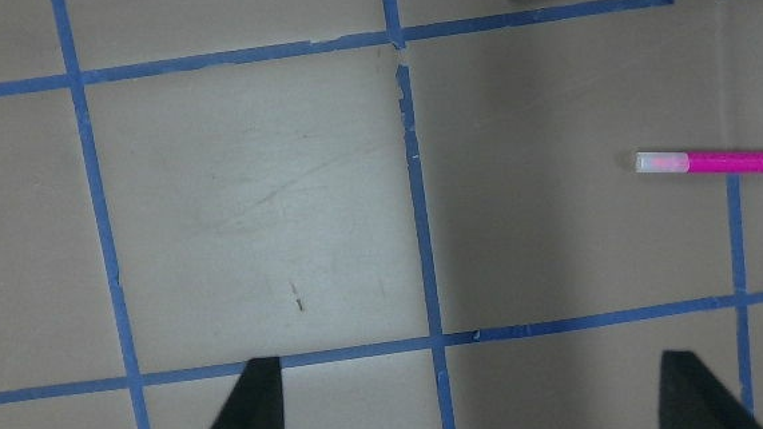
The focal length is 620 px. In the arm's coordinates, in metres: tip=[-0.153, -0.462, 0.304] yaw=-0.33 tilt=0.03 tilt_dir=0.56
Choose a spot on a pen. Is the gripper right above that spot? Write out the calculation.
Pen: pixel (726, 163)
Spot straight below the gripper: (430, 184)
Gap right in the picture ≈ 0.221 m
Gap up in the picture ≈ 0.011 m
Picture right, in the arm's axes = (cos(yaw), sin(yaw)) = (cos(-0.33), sin(-0.33)) = (0.946, -0.324)
Picture up, in the arm's axes = (-sin(yaw), cos(yaw)) = (0.324, 0.946)
Move = gap right × picture right + gap up × picture up = 0.221 × (0.946, -0.324) + 0.011 × (0.324, 0.946) = (0.213, -0.061) m
Target = tip + move = (-0.153, -0.462) + (0.213, -0.061) = (0.060, -0.523) m
Distance to move = √(0.213² + (-0.061)²) = 0.222 m
Lined up (within 0.02 m)? 0.222 ≥ 0.02, so no
